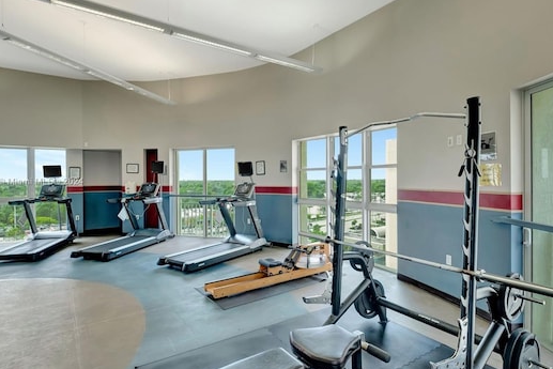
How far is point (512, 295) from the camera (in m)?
2.203
